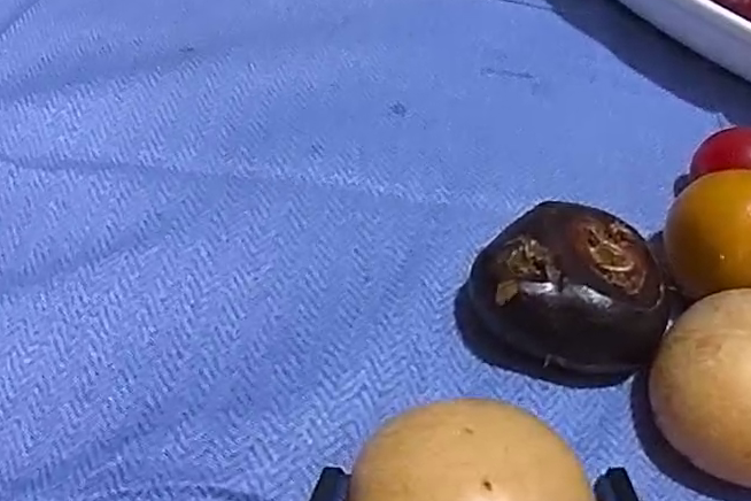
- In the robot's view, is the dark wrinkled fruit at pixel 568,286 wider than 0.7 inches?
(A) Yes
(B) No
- (A) Yes
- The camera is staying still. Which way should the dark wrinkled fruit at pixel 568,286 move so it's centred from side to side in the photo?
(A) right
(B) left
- (B) left
